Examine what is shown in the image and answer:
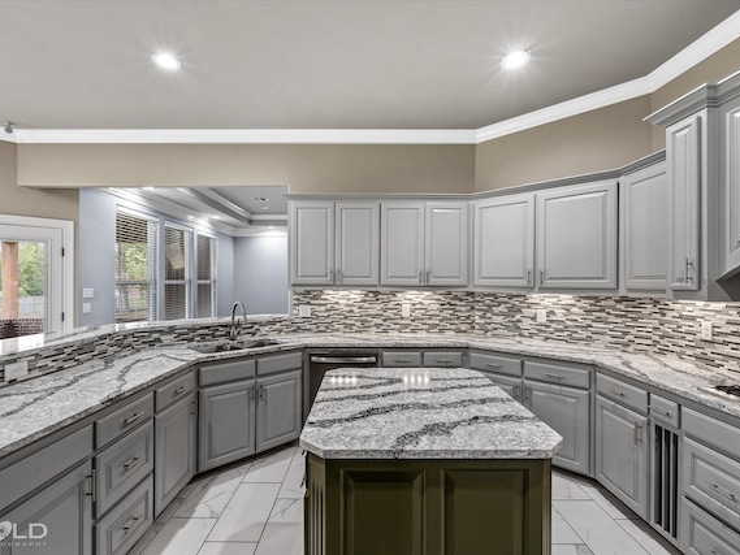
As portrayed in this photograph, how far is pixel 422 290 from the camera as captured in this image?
3.63 metres

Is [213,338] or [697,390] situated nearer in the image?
[697,390]

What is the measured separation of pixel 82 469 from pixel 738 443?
2.85 meters

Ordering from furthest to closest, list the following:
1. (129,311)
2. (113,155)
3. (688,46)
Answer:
(129,311) > (113,155) > (688,46)

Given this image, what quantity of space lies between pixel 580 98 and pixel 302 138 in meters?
2.49

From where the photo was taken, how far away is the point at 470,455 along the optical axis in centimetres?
126

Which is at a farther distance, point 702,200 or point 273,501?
point 273,501

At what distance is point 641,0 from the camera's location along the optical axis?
6.77ft

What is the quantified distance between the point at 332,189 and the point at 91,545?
312 cm

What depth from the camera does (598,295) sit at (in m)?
2.95

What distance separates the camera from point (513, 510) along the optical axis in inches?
50.7

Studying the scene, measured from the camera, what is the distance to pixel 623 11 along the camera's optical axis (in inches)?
84.1

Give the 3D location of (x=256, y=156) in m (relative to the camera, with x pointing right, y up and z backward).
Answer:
(-1.12, 1.20, -3.89)

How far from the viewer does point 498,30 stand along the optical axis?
2.31 metres

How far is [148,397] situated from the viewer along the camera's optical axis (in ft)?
7.26

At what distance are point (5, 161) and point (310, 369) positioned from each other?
3.57 meters

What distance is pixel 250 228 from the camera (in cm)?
863

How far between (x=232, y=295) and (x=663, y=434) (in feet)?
26.6

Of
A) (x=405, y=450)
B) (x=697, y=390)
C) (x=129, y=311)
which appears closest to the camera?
(x=405, y=450)

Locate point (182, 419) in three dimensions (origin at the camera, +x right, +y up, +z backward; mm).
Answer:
(-1240, -938, -2599)

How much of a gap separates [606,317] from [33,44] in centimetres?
444

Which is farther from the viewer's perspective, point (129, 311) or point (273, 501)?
point (129, 311)

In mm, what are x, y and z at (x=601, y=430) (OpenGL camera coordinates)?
(1549, -1026, -2591)
